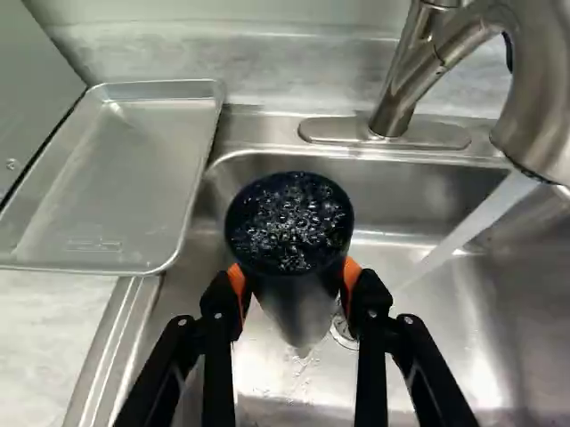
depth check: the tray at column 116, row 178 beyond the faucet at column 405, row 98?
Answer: Yes.
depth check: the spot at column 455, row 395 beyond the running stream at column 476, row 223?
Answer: No.
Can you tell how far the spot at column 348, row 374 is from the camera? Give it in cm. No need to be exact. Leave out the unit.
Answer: 37
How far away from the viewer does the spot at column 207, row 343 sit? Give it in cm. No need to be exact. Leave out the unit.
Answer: 11
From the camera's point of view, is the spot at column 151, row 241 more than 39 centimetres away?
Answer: No.
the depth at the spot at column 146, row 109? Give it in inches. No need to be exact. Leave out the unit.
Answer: 14
